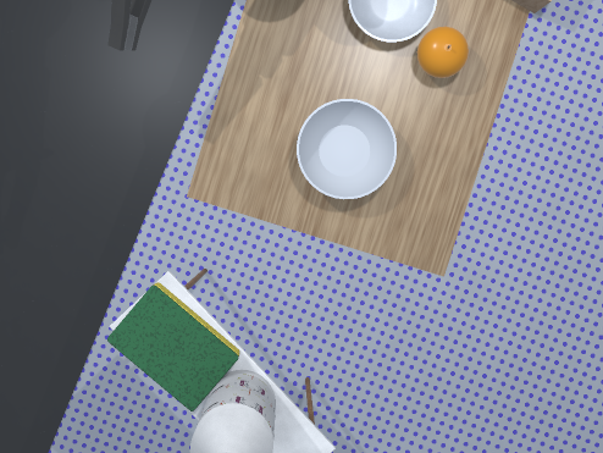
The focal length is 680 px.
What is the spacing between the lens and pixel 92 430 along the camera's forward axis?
2.959 ft

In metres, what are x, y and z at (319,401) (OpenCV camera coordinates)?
(0.023, 0.233, 0.906)

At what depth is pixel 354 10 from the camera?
0.861 m

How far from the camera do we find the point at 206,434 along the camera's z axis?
1.790 feet

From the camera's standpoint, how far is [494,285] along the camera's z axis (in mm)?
903

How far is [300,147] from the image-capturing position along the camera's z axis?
856 millimetres

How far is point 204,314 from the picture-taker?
0.683 meters

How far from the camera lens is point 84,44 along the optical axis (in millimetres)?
1767

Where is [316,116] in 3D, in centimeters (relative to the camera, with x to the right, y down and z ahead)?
(1.9, -13.9, 85.8)

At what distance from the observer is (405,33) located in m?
0.868

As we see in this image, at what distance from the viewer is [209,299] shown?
2.941 ft
